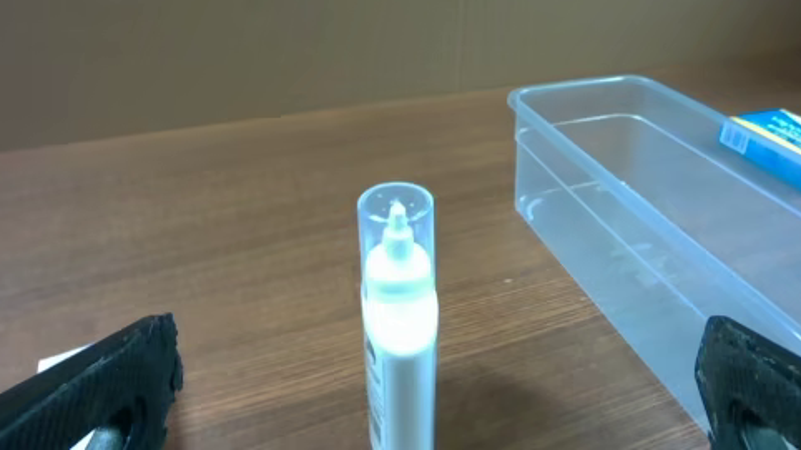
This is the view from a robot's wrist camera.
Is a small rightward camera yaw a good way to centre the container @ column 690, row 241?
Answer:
Yes
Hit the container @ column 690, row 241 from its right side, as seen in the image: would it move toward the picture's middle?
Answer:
Yes
